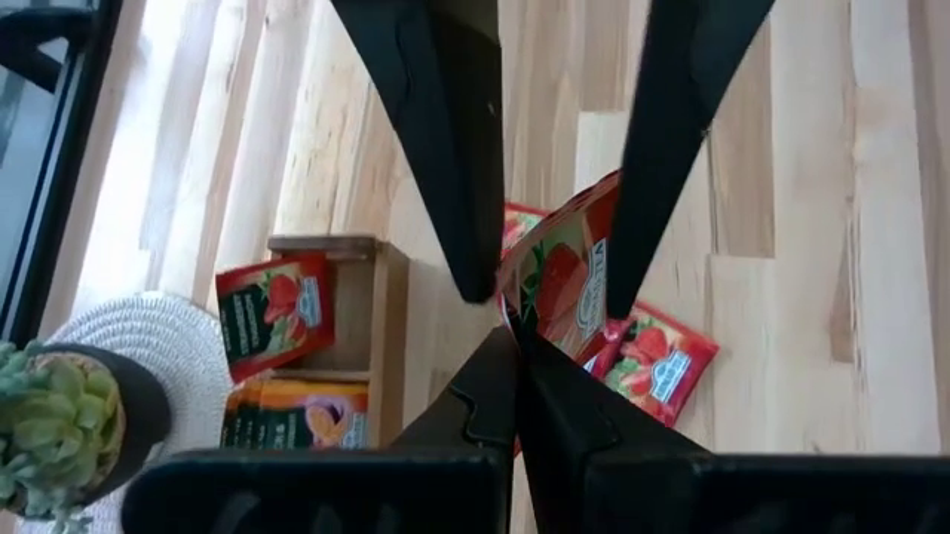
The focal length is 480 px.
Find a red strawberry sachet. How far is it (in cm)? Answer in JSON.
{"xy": [275, 294], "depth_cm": 28.7}
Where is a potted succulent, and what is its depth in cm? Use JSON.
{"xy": [83, 402], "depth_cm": 26.8}
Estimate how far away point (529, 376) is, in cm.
8.5
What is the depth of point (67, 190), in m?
0.39
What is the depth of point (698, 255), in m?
0.32
